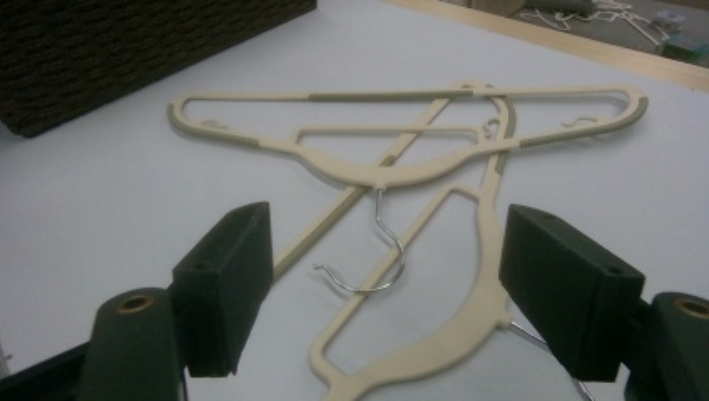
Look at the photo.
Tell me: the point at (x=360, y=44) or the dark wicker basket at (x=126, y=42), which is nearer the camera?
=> the dark wicker basket at (x=126, y=42)
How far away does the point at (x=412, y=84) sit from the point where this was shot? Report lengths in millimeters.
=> approximately 355 mm
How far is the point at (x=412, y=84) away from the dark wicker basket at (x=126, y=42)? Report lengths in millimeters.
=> approximately 281 mm
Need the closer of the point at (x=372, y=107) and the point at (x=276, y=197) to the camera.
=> the point at (x=276, y=197)
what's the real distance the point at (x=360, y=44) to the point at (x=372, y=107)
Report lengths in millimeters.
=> approximately 131 mm
